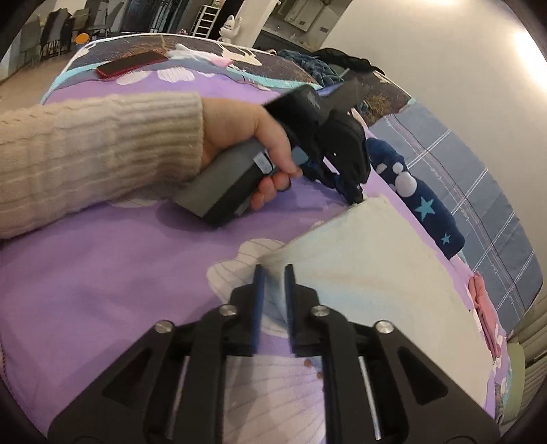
### From the camera, how far is the point at (131, 116) (cm)? A rough figure will do. Number only.
10

### From the camera, how far is the point at (174, 347) (cm)? A rough figure will do. Number only.
6

### From the camera, how far is the point at (440, 191) (cm)? A rough figure will do. Number only.
76

